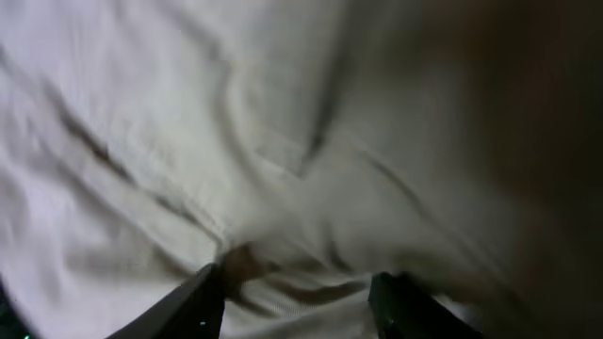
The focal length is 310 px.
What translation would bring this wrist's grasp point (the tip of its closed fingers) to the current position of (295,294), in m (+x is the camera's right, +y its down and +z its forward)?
(-0.001, 0.008, 0.009)

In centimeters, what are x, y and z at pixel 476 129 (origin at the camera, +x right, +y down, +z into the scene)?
(4.6, -1.0, 7.8)

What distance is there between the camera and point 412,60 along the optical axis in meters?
0.08

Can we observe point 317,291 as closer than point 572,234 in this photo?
No

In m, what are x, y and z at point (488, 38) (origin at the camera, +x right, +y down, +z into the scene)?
(0.045, -0.031, 0.072)

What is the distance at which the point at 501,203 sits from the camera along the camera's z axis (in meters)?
0.08

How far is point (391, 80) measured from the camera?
0.278 ft

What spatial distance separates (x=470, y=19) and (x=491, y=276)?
6.8 cm

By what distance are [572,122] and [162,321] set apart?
9.8cm

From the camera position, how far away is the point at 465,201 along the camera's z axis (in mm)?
83

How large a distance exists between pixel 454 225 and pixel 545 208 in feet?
0.07

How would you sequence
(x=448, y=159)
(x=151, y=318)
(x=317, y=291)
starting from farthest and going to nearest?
(x=317, y=291) → (x=448, y=159) → (x=151, y=318)

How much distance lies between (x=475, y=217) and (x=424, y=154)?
0.02 meters

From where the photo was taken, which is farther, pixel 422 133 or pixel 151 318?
pixel 422 133

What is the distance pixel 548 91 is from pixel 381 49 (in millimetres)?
41

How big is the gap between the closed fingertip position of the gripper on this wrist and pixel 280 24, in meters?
0.08

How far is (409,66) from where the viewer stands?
0.269 ft

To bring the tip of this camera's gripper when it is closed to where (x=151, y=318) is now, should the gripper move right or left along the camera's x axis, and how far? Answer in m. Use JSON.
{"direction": "left", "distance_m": 0.029}

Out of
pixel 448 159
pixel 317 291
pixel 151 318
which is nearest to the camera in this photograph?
pixel 151 318

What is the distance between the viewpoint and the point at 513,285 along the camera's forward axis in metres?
0.08

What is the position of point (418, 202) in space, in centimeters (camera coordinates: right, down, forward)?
(3.4, 1.0, 8.7)

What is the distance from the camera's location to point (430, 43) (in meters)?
0.08

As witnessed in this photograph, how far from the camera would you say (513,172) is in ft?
0.25

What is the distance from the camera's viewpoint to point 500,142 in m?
0.08

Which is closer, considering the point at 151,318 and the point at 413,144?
the point at 151,318
